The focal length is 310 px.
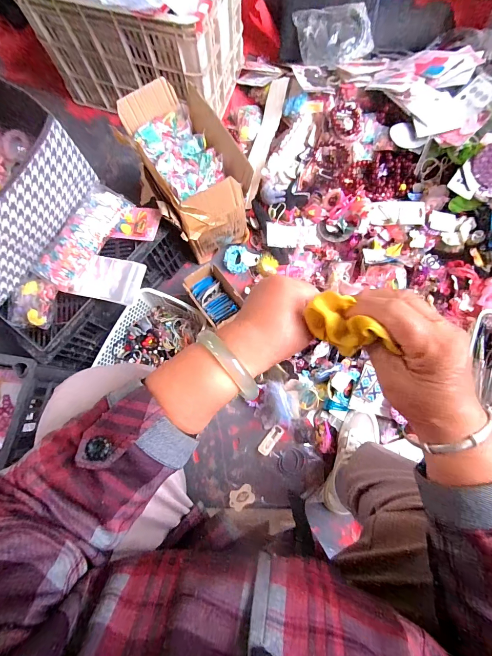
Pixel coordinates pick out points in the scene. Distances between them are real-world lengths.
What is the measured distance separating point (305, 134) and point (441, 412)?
0.86 metres

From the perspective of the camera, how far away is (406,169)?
81.4 cm

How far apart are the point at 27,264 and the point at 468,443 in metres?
0.76

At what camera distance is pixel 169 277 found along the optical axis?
0.85 metres

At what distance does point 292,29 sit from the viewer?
3.135 feet

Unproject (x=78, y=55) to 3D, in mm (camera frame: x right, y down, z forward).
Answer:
(-454, -738, 834)

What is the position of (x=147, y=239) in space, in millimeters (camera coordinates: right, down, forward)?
(-210, -190, 659)

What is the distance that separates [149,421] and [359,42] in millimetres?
1153

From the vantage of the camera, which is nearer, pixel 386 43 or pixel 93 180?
pixel 93 180

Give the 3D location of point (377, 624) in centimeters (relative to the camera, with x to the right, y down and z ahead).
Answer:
(9.4, 21.1, 22.0)

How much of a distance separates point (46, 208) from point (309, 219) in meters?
0.62

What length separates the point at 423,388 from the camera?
21.5 cm

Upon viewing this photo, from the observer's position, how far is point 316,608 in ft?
0.70

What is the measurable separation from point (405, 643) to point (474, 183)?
34.94 inches

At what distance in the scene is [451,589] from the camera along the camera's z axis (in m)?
0.24

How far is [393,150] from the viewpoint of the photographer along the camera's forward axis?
2.639 ft

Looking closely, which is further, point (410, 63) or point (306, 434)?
point (410, 63)

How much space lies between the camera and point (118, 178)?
95.8 centimetres

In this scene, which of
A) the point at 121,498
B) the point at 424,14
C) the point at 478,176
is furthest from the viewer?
the point at 424,14

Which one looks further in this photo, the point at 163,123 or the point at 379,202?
the point at 379,202

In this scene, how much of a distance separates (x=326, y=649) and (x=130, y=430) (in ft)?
0.62

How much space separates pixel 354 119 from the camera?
31.55 inches

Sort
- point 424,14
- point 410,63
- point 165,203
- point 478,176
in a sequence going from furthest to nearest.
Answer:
1. point 424,14
2. point 410,63
3. point 478,176
4. point 165,203
